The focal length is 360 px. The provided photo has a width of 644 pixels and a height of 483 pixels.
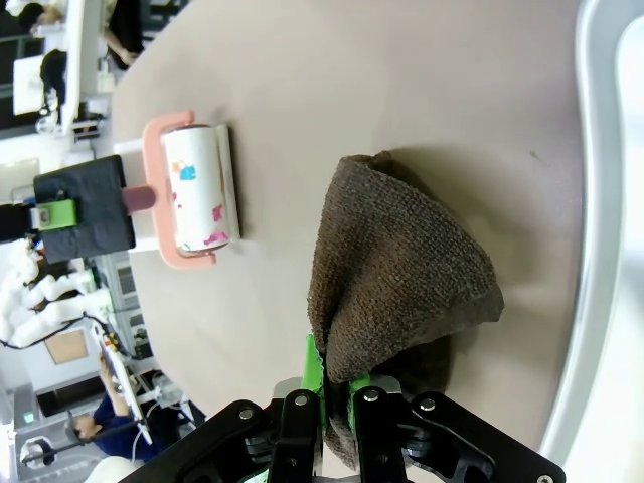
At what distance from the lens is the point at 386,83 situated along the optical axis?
0.19 metres

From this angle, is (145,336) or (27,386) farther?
(27,386)

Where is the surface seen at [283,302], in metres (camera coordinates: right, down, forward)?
(-0.034, 0.046, 0.313)

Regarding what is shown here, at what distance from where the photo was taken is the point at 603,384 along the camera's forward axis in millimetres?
132

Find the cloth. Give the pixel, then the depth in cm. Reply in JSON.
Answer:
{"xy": [401, 273], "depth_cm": 11.1}

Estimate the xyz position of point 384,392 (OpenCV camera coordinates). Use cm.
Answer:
(1.8, 4.1, 9.8)

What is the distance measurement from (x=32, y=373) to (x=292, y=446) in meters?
5.99

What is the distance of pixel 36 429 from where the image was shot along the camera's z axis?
12.235ft

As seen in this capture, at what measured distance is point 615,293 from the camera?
0.12m

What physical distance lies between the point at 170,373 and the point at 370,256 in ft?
2.25

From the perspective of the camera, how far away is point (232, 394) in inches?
17.75

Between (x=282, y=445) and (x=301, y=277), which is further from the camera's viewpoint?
(x=301, y=277)

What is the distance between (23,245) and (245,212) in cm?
207.3

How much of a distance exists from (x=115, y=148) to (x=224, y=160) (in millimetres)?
471

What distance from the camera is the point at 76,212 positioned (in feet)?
0.88

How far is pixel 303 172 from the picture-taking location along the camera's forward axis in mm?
260

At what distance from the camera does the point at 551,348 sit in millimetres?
155
